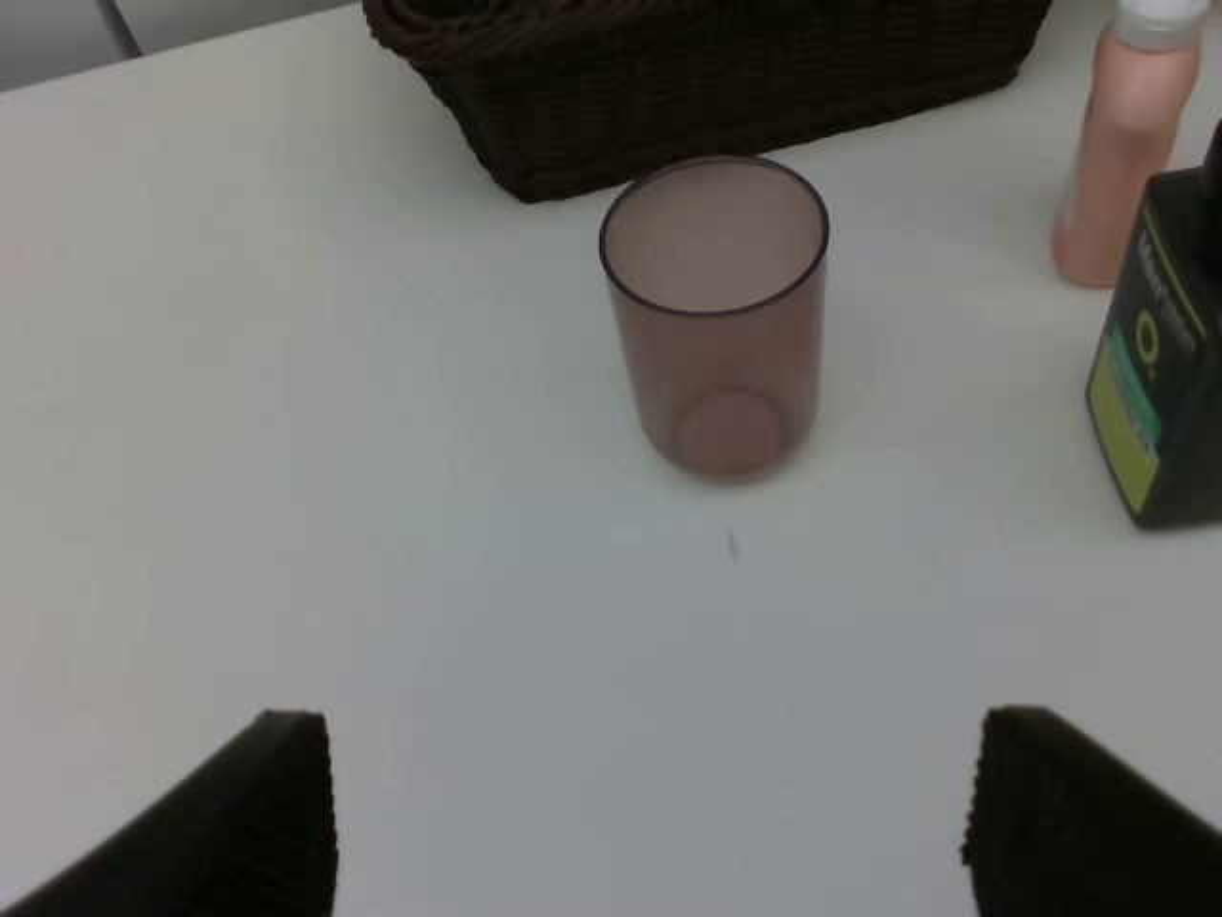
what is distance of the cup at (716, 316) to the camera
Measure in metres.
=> The camera is 0.319 metres from the cup at (716, 316).
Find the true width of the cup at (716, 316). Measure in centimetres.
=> 6.1 centimetres wide.
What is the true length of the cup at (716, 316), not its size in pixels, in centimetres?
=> Roughly 10.5 centimetres at its longest.
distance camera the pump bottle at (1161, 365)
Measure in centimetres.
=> Around 32.4 centimetres.
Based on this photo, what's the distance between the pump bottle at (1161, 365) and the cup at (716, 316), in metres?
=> Best guess: 0.125 metres.
